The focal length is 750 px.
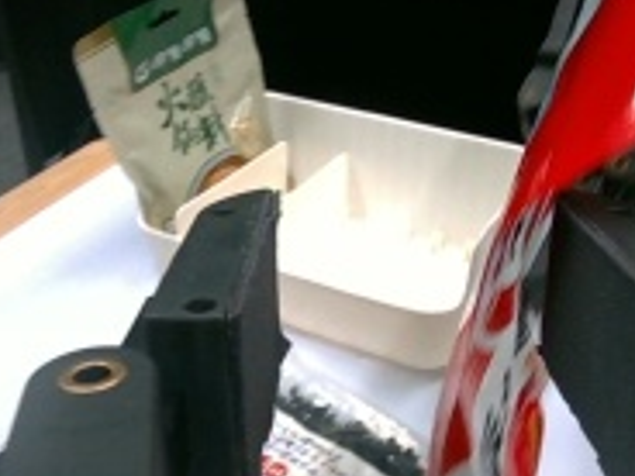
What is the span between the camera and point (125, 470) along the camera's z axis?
0.062 meters

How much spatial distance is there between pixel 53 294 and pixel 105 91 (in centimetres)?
14.8

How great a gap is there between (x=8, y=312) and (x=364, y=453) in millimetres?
264

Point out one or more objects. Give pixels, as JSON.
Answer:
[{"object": "red foil", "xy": [533, 374]}]

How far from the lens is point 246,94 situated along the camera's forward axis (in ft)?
1.723

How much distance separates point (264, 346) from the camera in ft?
0.321

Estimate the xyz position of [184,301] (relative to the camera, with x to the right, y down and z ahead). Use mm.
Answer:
(-15, 7, 85)

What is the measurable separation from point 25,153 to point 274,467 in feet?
4.800

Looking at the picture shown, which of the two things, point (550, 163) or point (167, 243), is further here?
point (167, 243)

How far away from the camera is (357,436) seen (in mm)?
370

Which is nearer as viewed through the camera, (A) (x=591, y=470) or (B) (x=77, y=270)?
(A) (x=591, y=470)

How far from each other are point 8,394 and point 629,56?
0.399m

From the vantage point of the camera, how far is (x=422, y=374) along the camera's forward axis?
43.1cm

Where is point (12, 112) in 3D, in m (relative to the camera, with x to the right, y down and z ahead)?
(-0.961, -0.394, 2.463)

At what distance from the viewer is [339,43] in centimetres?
90.3

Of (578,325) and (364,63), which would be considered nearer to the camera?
(578,325)

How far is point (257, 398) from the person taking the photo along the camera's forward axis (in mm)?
92

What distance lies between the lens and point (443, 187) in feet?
1.684
